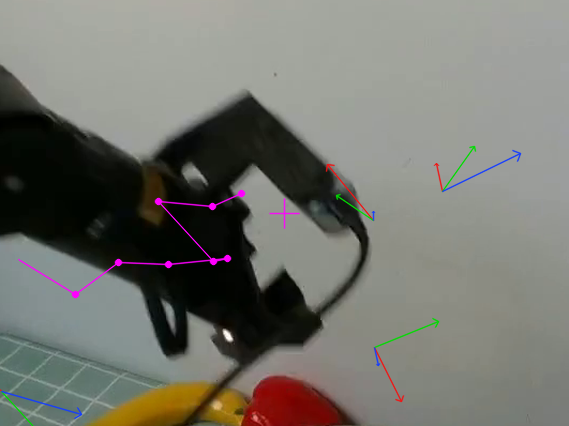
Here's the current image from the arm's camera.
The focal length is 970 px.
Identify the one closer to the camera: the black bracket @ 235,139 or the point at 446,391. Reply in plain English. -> The black bracket @ 235,139 is the nearer one.
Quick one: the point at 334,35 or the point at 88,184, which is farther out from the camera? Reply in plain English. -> Probably the point at 334,35.
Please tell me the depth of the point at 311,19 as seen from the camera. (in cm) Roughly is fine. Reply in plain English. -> Its depth is about 66cm.
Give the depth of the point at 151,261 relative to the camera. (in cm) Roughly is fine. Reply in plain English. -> That's 46cm.
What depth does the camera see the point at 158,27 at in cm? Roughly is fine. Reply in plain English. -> Its depth is about 74cm.
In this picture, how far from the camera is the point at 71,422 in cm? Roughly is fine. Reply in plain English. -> Its depth is about 95cm.
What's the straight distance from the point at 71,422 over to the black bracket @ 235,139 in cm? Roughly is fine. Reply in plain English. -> 53cm
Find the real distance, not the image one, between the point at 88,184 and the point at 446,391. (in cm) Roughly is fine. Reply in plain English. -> Roughly 44cm.
